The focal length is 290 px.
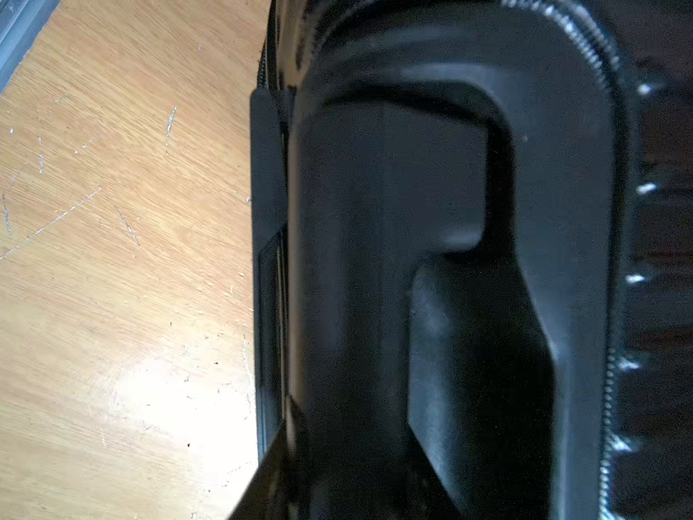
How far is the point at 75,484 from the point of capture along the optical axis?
8.54 inches

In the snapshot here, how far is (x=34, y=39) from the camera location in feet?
0.651

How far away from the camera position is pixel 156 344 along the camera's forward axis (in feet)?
0.754

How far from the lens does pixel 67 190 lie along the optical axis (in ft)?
0.679

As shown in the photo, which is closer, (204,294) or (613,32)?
(613,32)

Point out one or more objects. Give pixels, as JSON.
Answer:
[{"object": "black side handle", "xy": [386, 203]}]

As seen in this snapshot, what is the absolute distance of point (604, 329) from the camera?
0.074 metres

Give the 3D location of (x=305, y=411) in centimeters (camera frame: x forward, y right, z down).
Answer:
(6.0, -0.9, 2.9)

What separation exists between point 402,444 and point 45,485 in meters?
0.311

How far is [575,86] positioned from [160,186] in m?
0.257

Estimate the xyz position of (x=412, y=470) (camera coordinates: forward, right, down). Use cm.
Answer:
(6.5, 1.4, 4.4)

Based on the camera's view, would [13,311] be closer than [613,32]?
No

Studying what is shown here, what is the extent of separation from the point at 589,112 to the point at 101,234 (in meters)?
0.285

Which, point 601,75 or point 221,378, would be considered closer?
point 601,75

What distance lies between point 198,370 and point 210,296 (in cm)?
6.0

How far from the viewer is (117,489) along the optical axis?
8.91 inches

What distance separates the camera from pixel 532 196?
6.8 centimetres

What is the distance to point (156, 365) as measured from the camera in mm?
231
